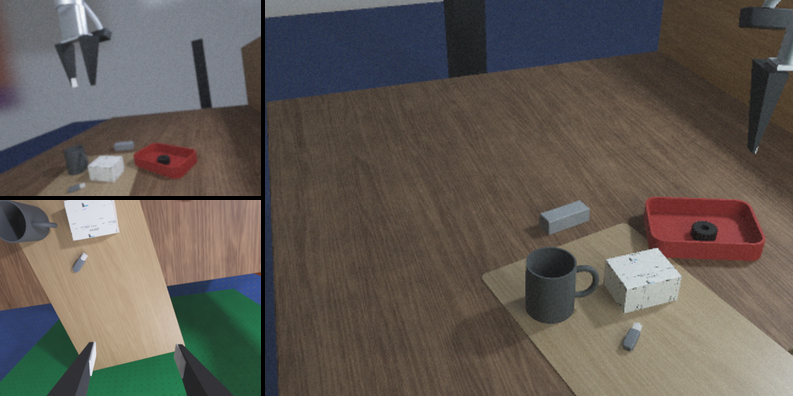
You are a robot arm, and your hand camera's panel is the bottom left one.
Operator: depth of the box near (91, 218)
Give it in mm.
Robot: 350 mm.
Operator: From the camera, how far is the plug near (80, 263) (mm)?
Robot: 421 mm.
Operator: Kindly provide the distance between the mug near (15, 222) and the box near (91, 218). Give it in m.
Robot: 0.189 m.
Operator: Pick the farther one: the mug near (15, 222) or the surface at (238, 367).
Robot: The surface at (238, 367).
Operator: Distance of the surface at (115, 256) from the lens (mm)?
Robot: 423 mm.
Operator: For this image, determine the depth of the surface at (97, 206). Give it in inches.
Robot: 13.5 in.
